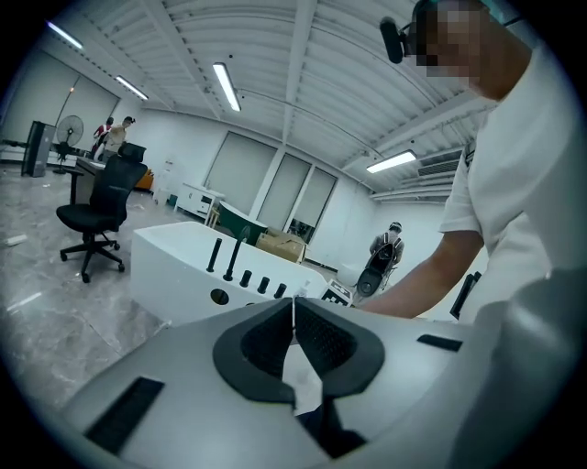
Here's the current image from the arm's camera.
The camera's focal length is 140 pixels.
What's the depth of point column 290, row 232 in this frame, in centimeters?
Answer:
~379.5 centimeters
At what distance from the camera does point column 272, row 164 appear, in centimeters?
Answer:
~344.1 centimeters
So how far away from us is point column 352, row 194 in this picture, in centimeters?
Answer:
~375.6 centimeters
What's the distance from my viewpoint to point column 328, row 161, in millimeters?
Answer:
~3397 millimeters
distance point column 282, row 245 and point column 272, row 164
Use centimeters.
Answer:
~238.4 centimeters
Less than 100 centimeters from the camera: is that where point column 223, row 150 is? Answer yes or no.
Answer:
no
